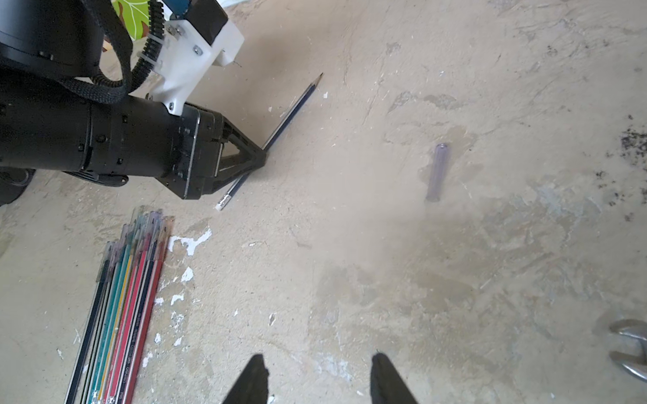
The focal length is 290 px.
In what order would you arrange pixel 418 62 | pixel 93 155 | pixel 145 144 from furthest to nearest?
1. pixel 418 62
2. pixel 145 144
3. pixel 93 155

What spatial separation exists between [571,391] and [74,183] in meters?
0.614

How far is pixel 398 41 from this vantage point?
12.81 inches

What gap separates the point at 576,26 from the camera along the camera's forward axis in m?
0.258

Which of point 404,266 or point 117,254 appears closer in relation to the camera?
point 404,266

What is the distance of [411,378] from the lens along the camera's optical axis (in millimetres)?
198

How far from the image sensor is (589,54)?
0.244 meters

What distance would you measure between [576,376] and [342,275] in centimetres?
15.2

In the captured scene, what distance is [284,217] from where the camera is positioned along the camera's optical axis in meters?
0.286

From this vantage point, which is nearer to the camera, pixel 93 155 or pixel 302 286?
pixel 93 155

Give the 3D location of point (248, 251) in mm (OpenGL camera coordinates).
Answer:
(-74, -45, -286)

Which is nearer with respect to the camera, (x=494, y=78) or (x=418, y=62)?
(x=494, y=78)

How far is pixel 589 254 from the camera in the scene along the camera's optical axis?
0.192 metres

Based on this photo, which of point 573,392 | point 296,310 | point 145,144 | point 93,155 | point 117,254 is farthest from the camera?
point 117,254

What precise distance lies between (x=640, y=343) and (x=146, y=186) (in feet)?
1.553

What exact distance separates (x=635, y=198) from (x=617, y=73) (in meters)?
0.098

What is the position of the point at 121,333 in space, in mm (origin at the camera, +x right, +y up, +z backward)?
(-207, -125, -295)

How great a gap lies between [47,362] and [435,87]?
0.498 m

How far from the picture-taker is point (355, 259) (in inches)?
9.61

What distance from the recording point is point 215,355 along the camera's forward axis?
25.5 centimetres

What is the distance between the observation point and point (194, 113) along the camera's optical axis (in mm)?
220

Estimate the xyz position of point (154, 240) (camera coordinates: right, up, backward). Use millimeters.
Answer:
(-191, -41, -327)

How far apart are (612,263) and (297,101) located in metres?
0.300
